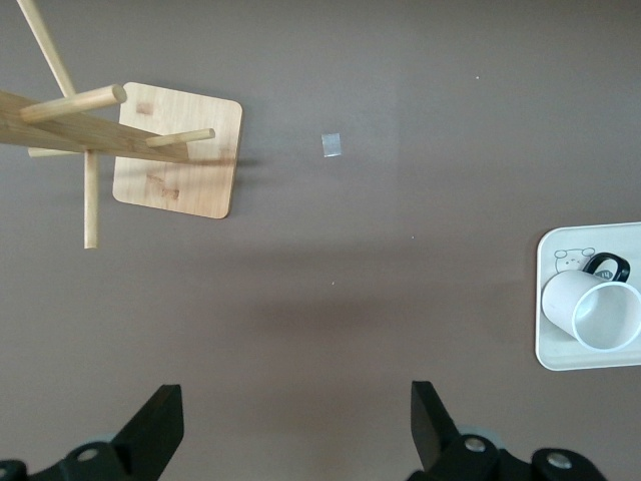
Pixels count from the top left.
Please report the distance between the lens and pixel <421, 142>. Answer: Approx. 54.0 cm
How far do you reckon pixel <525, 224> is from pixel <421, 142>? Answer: Approx. 19.4 cm
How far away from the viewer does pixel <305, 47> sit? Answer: Approx. 51.9 cm
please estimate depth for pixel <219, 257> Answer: Approx. 56.2 cm
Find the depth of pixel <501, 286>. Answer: Approx. 57.2 cm
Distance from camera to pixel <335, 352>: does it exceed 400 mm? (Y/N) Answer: Y
